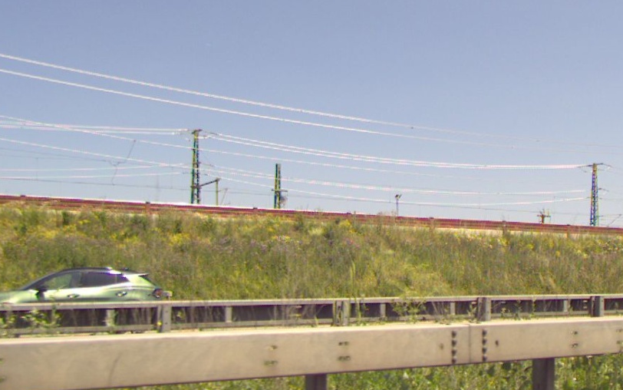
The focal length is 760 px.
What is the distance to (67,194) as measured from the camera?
108 ft

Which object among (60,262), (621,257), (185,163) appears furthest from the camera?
(185,163)

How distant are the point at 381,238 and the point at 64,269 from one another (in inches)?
624

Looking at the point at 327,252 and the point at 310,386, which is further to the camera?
the point at 327,252

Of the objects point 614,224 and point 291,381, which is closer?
point 291,381

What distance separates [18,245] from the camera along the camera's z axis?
91.8 feet

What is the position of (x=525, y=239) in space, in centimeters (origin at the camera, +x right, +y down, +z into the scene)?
(1135, 222, 3908)

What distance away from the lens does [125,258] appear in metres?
26.2

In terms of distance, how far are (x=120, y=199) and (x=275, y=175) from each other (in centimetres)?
3585

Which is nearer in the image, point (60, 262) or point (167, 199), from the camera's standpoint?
point (60, 262)

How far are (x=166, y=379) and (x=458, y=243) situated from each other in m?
32.2

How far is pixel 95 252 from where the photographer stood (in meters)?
26.8

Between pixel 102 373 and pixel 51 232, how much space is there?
84.5 ft

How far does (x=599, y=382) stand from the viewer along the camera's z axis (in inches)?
163

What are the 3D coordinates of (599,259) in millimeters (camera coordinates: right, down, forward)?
(14436, 3052, 36486)

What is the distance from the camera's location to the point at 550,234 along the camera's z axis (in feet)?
132

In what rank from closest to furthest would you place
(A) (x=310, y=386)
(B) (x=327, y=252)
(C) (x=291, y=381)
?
(C) (x=291, y=381) → (A) (x=310, y=386) → (B) (x=327, y=252)

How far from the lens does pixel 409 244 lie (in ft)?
111

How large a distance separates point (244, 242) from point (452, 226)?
523 inches

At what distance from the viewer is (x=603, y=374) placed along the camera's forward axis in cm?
452

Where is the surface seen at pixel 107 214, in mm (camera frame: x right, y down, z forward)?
(-8150, 821, 31628)

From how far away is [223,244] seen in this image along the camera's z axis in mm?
29156

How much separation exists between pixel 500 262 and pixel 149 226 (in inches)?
598
